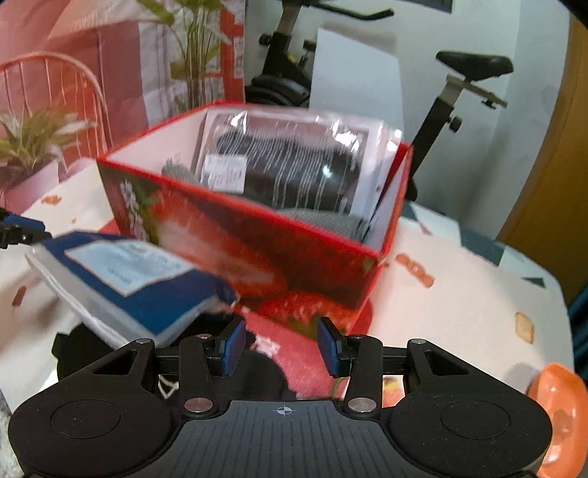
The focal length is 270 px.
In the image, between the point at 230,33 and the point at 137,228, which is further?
the point at 230,33

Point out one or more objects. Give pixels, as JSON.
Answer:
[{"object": "clear-wrapped dark garment pack", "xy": [290, 166]}]

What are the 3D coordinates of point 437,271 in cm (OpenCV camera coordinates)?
(19.6, 4.1, 34.1)

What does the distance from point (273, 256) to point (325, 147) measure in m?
0.19

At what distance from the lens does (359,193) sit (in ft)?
1.06

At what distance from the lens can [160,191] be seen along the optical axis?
22.3cm

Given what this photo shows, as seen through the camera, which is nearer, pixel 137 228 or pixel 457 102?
pixel 137 228

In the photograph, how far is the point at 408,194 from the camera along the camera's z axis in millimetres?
951

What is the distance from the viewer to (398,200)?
221 mm

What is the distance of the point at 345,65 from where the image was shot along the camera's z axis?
806mm

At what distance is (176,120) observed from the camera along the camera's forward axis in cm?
34.4

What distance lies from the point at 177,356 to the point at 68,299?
11.3 centimetres

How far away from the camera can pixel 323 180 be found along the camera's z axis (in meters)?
0.33

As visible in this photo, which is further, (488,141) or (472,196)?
(472,196)

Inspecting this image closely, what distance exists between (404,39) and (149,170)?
106.7cm

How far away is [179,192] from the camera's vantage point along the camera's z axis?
211 mm

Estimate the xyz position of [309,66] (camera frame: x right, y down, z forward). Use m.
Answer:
(0.062, -0.605, 0.835)

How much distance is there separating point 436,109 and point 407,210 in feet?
1.67
